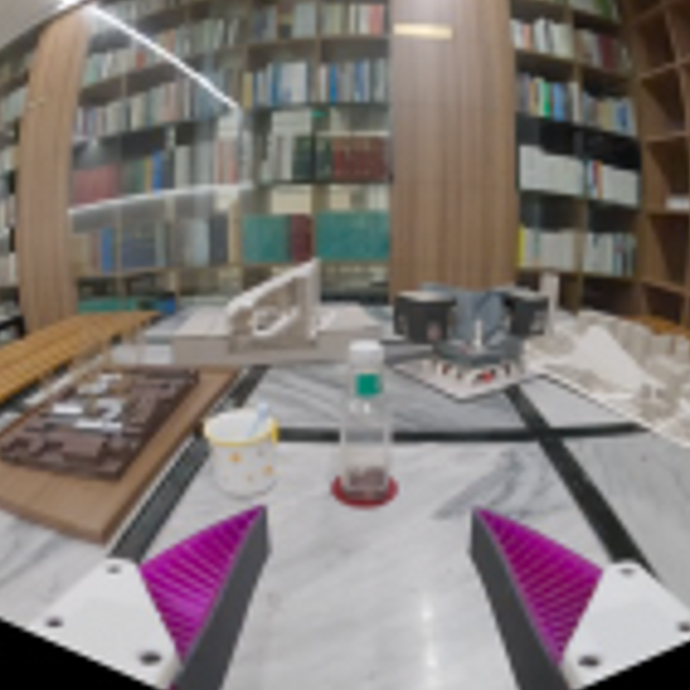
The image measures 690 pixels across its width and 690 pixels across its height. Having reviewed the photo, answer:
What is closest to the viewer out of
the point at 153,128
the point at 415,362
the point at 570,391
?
the point at 570,391

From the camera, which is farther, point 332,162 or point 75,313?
point 75,313

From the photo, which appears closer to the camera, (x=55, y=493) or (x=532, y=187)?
(x=55, y=493)

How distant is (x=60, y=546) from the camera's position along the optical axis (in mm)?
400

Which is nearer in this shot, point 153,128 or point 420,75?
point 420,75

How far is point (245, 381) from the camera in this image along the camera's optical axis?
0.969m

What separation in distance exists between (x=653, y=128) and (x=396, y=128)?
1800 mm

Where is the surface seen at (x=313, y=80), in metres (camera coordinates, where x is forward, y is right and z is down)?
(2.186, -0.211, -1.586)

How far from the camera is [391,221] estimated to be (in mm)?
2357

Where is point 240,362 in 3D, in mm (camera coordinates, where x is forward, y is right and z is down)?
(1055, -265, 42)

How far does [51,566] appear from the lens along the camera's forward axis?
1.189 feet

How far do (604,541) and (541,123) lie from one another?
104.13 inches

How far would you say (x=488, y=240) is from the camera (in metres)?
2.342

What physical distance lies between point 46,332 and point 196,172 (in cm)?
133.0

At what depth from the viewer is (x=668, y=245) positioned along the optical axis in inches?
86.66

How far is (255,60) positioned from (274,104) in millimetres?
389

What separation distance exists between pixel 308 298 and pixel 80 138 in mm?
2677

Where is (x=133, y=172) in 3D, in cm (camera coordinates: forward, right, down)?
(242.5, -143.1, -115.5)

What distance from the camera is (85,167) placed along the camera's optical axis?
2.428 metres

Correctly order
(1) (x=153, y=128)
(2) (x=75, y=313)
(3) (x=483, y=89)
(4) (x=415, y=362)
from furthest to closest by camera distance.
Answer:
(2) (x=75, y=313) > (1) (x=153, y=128) > (3) (x=483, y=89) > (4) (x=415, y=362)

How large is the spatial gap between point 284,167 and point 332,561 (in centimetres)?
234.4

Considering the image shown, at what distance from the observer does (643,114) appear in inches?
78.22

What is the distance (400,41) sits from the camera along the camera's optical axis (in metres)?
2.055
